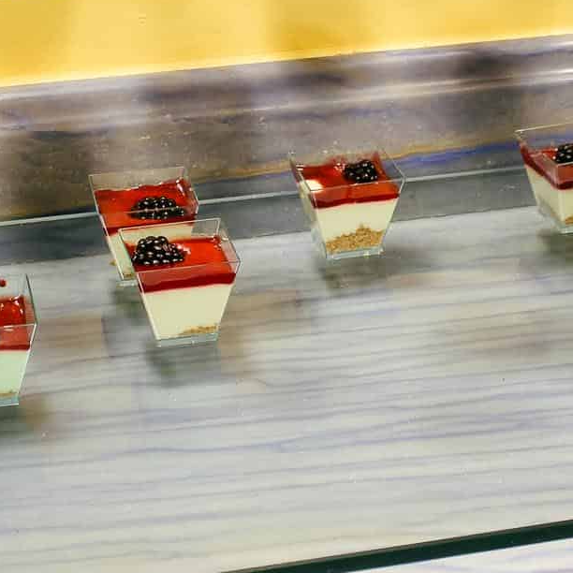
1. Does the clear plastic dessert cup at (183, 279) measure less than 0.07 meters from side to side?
yes
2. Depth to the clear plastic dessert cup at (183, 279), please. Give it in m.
1.3 meters
